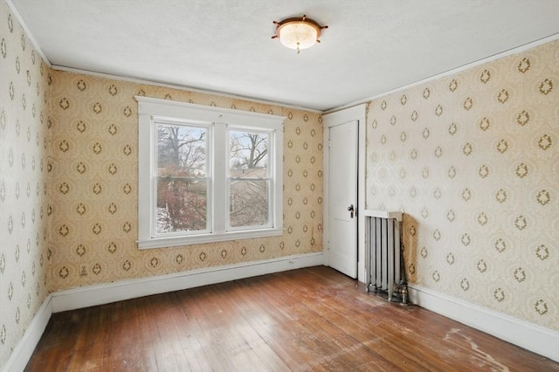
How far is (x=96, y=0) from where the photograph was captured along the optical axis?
194 cm

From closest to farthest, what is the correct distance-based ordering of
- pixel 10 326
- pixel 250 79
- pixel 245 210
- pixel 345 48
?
pixel 10 326 < pixel 345 48 < pixel 250 79 < pixel 245 210

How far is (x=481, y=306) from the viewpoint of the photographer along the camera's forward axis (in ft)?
9.30

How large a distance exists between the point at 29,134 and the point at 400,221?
3.88 metres

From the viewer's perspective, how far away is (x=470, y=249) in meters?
2.95

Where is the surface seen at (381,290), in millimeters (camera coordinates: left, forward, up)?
(-1315, 3738, -1349)

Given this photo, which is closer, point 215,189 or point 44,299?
point 44,299

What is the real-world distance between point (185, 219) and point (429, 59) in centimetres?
338

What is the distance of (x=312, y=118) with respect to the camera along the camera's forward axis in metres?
4.85

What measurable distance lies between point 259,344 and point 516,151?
2.87 metres

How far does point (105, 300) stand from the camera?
3.32m

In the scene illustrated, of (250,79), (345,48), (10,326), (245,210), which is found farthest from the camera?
(245,210)

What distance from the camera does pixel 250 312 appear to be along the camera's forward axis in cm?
316

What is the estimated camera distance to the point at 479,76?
2875mm

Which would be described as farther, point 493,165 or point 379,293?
point 379,293

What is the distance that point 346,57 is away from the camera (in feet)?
9.12

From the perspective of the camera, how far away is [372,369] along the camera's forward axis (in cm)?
220

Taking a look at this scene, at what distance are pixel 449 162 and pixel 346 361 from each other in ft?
7.41

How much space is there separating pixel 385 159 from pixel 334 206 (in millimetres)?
1239

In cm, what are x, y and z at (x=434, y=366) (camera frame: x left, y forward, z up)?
(-120, 224, -140)

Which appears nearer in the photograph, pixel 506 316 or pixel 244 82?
pixel 506 316

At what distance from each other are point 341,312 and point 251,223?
183 cm

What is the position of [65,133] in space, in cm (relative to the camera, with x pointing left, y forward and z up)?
(232, 313, 57)
